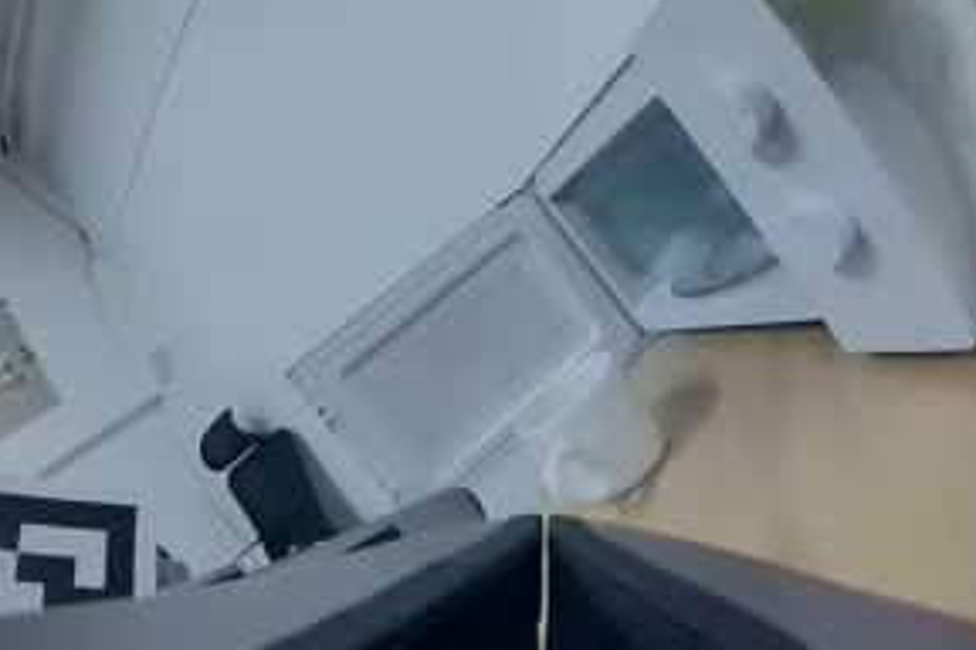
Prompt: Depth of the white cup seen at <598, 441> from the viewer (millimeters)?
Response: I'd say 369 mm.

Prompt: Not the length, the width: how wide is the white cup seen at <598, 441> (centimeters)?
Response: 8.5 cm

